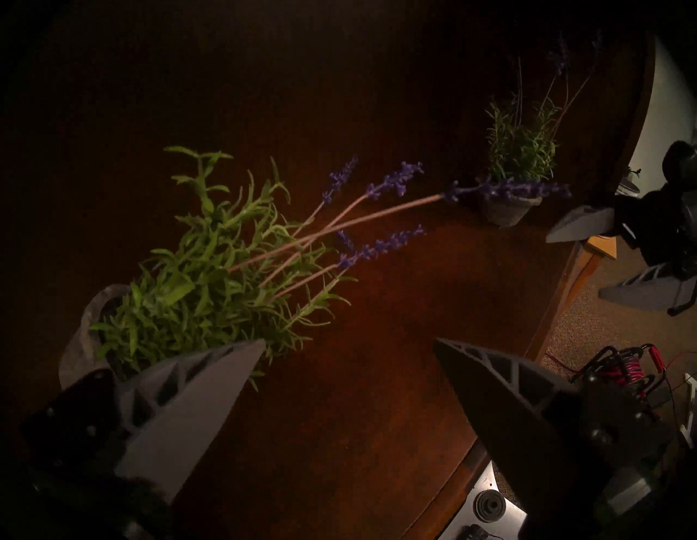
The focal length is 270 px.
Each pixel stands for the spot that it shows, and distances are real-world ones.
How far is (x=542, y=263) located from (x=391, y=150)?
0.886 feet

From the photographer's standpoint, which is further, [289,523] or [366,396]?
[366,396]

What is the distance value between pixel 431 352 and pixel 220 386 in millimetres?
193

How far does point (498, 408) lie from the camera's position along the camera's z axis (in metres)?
0.069

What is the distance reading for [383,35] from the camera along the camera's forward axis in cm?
26.7

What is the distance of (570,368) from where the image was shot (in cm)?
106.0

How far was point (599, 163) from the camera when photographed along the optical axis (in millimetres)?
352

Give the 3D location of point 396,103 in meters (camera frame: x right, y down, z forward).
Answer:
(0.068, -0.230, 0.343)

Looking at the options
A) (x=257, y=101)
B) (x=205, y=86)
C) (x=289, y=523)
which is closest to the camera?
(x=289, y=523)

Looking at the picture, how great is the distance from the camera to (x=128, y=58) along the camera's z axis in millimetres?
133

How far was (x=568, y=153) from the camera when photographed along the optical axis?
387 millimetres

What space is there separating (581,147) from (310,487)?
1.897ft

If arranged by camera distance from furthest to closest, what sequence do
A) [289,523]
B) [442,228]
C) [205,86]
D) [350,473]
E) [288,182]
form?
[442,228]
[288,182]
[205,86]
[350,473]
[289,523]

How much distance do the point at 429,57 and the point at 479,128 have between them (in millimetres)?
208

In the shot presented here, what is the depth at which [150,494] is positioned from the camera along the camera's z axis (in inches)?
1.74

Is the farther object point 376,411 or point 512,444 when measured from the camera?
point 376,411

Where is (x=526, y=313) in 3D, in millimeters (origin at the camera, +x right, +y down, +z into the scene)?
(198, 46, 274)

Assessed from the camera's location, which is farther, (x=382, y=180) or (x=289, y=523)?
(x=382, y=180)

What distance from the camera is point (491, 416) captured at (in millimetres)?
72

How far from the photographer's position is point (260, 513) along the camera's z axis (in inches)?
5.33

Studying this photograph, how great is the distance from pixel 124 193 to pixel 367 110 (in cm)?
27.8

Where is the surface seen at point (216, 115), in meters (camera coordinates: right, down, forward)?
(-0.110, -0.130, 0.203)

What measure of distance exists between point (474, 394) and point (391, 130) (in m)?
0.372
